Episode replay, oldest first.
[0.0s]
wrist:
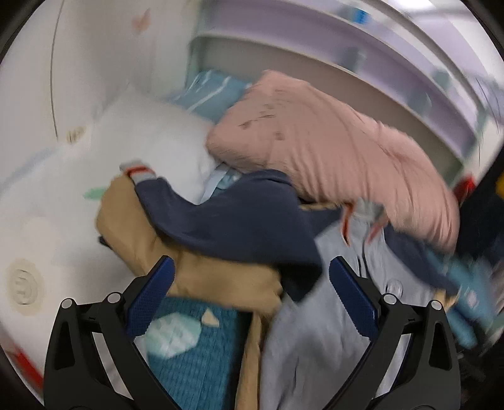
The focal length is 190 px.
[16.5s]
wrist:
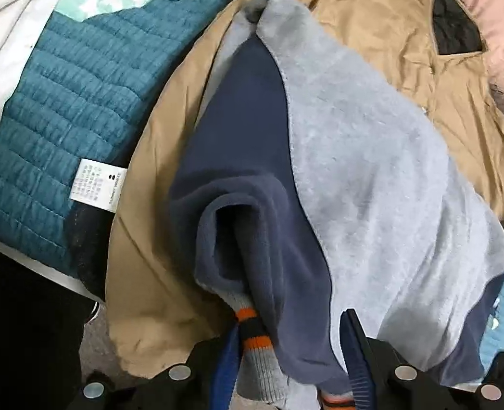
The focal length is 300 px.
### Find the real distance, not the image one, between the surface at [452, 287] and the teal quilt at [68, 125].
approximately 14.4 in

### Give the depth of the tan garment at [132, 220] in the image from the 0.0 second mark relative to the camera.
approximately 8.1 in

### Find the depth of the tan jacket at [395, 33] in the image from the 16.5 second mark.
approximately 11.2 in

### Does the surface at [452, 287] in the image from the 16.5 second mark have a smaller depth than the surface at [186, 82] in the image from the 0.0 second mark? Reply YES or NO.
YES

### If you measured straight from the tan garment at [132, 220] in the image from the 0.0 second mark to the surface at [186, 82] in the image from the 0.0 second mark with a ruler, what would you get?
approximately 33.7 in

